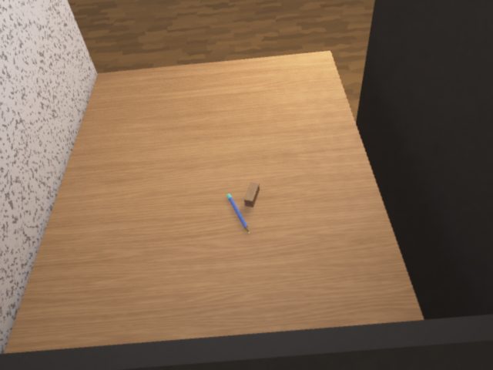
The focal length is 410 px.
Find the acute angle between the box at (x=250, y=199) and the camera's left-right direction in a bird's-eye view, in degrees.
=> 73 degrees
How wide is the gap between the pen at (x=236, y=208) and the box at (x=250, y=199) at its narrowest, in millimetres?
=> 21mm
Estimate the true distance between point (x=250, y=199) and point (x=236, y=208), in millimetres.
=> 45mm
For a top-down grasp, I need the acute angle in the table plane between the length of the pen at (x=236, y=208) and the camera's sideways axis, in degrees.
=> 66 degrees
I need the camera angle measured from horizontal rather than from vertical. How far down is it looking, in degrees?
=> 48 degrees
